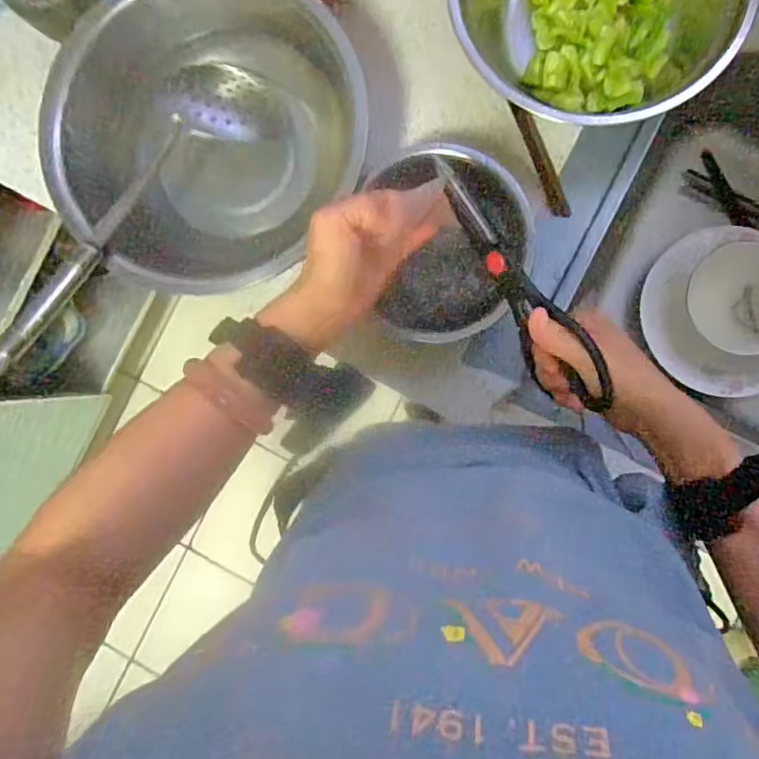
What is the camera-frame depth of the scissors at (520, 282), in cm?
39.4
